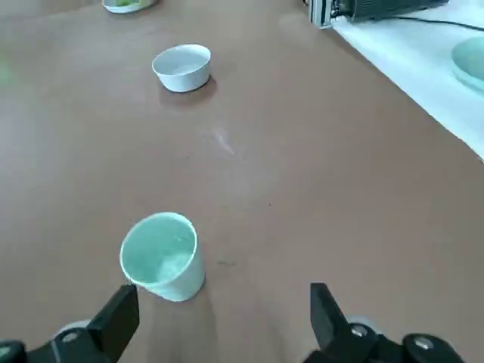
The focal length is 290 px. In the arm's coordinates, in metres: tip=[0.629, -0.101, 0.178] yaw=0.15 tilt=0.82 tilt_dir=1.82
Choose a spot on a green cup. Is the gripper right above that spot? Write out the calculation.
Green cup: at (160, 257)
Spot straight below the gripper: (253, 350)
Gap right in the image ≈ -0.105 m
Gap up in the image ≈ 0.096 m
Image right, in the arm's axes = (cos(yaw), sin(yaw)) = (cos(0.15), sin(0.15)) = (0.989, 0.149)
Image up, in the arm's axes = (-sin(yaw), cos(yaw)) = (-0.149, 0.989)
Move = gap right × image right + gap up × image up = -0.105 × (0.989, 0.149) + 0.096 × (-0.149, 0.989) = (-0.118, 0.079) m
New position = tip + move = (0.629, -0.101) + (-0.118, 0.079) = (0.511, -0.022) m
Distance to move = √((-0.118)² + 0.079²) = 0.142 m
Lined up (within 0.02 m)? 0.142 ≥ 0.02, so no
